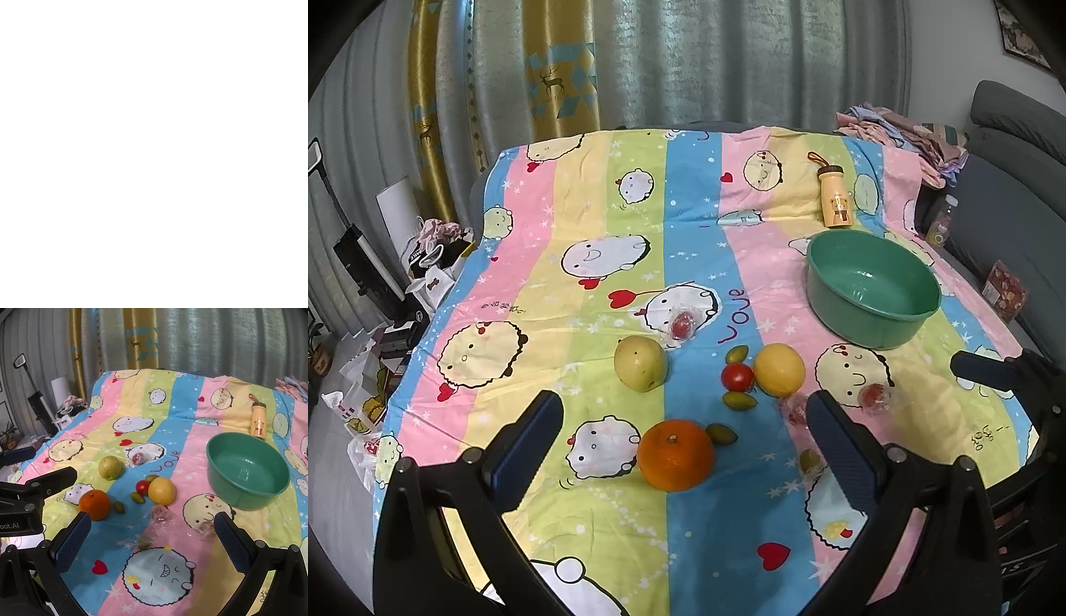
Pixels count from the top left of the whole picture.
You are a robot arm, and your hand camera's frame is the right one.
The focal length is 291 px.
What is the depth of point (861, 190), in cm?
59.8
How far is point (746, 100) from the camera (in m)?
0.864
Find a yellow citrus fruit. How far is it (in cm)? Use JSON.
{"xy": [778, 368], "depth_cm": 26.8}
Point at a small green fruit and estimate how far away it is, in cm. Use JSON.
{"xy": [721, 433], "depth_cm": 24.8}
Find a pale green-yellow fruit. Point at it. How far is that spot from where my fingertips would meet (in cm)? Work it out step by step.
Where the fingertips would meet: pixel (687, 385), depth ~ 13.1 cm
Pale green-yellow fruit: pixel (639, 364), depth ~ 27.7 cm
Forward = object depth - fingertip depth = 27.7 - 13.1 = 14.6 cm
Right of the fingertips ~ -4.7 cm
Down from the fingertips ~ 1.8 cm
Straight-line distance = sqrt(forward**2 + right**2 + down**2) = sqrt(14.6**2 + (-4.7)**2 + 1.8**2) = 15.4 cm
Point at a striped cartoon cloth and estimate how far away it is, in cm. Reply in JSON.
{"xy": [611, 199], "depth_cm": 57.6}
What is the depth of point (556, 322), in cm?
38.0
